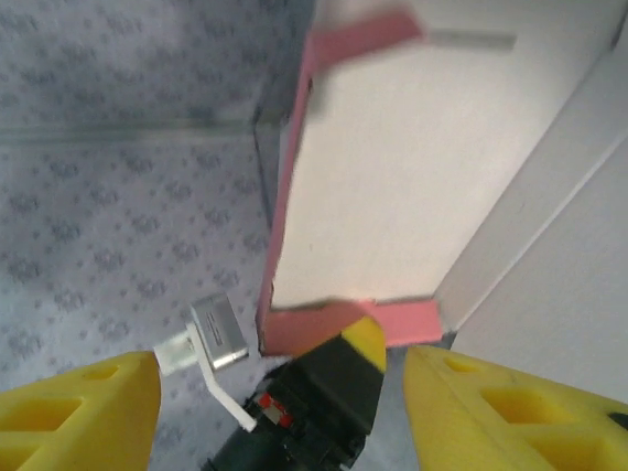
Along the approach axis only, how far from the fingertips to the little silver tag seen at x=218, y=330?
133 mm.

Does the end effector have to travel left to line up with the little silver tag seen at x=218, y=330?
Yes.

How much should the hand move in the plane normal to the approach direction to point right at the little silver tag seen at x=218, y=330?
Left: 36 mm, down: 106 mm.

